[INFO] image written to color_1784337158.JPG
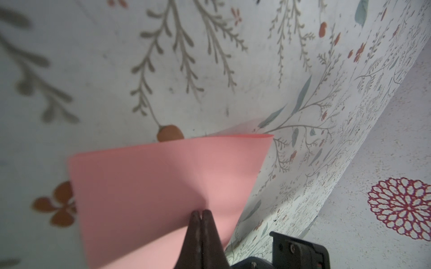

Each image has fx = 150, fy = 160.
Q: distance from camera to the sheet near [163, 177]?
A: 0.068 m
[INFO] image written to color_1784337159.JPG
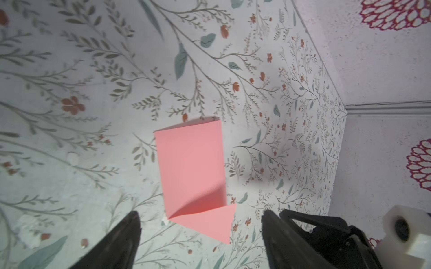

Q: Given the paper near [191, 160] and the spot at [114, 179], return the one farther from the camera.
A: the paper near [191, 160]
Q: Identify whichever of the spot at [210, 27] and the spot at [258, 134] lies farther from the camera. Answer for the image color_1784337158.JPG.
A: the spot at [258, 134]
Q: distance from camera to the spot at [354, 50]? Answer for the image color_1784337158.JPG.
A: 0.135 m
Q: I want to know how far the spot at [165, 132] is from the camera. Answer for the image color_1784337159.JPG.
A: 0.175 m
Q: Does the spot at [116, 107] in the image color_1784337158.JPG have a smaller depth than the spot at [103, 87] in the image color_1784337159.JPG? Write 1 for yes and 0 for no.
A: 1
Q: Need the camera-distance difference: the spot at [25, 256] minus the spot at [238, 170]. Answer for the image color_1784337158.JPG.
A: -0.052 m
